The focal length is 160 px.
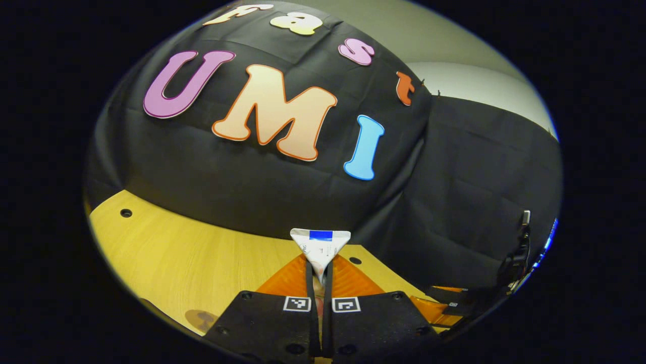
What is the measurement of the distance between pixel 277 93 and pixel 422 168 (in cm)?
83.6

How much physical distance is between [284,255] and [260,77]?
658mm

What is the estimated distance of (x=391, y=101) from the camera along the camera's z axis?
0.630 metres

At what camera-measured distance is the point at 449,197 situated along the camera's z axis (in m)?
0.651

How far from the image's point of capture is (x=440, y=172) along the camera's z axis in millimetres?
712

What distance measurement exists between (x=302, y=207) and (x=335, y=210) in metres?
0.148

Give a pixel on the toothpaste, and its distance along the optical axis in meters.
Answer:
(320, 248), 0.123 meters

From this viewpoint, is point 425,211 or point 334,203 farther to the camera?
point 425,211

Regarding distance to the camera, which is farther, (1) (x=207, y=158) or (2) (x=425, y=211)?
(2) (x=425, y=211)

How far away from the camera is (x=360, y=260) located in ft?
1.956

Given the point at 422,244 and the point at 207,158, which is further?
the point at 422,244

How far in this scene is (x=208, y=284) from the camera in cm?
21.7

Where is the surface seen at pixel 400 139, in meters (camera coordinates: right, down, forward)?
(0.390, -0.278, 0.722)

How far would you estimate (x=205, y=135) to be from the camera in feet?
1.150

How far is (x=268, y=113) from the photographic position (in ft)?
1.380

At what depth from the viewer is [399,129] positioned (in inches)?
27.56

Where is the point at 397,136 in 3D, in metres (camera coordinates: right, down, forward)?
(0.361, -0.287, 0.702)

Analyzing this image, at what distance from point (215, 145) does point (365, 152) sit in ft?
1.815
